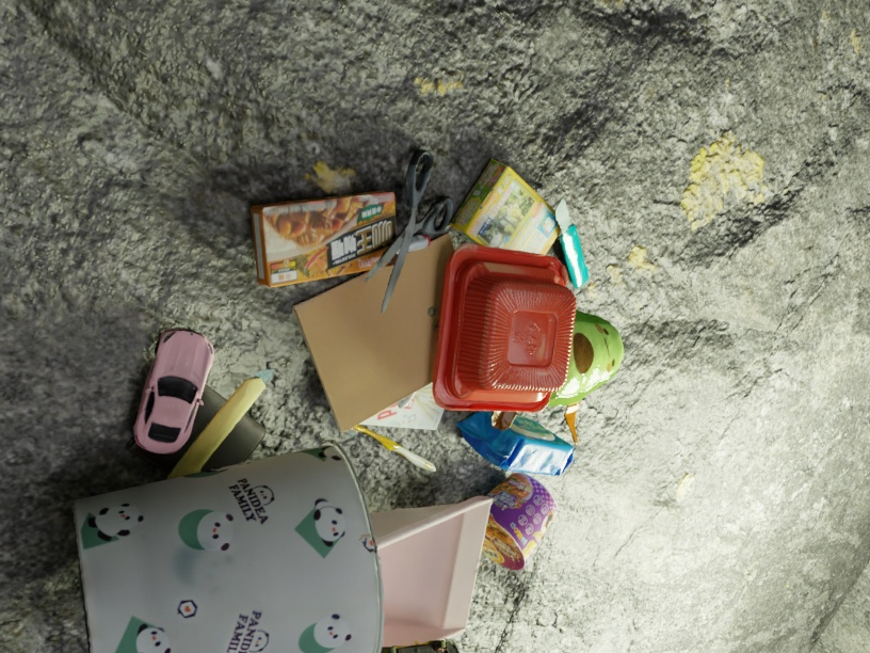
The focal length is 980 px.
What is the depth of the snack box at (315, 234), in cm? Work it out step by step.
Edges: (254, 247), (397, 232)
Physical size across the view ~ 13.9 cm
Size in the image = sqrt((397 - 254)**2 + (247 - 232)**2) = 144 px
Depth = focal length * physical size / size in the image = 980 * 13.9 / 144 = 94.6 cm
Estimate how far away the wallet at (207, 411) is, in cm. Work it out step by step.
Edges: (132, 452), (246, 410)
Physical size across the view ~ 12.2 cm
Size in the image = sqrt((246 - 132)**2 + (452 - 410)**2) = 121 px
Depth = focal length * physical size / size in the image = 980 * 12.2 / 121 = 98.8 cm
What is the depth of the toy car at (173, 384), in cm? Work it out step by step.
Edges: (190, 330), (155, 455)
Physical size across the view ~ 12.2 cm
Size in the image = sqrt((190 - 155)**2 + (455 - 330)**2) = 130 px
Depth = focal length * physical size / size in the image = 980 * 12.2 / 130 = 92.0 cm
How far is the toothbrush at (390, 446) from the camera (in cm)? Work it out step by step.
Edges: (356, 426), (435, 471)
Physical size across the view ~ 11.0 cm
Size in the image = sqrt((435 - 356)**2 + (471 - 426)**2) = 91 px
Depth = focal length * physical size / size in the image = 980 * 11.0 / 91 = 118.5 cm
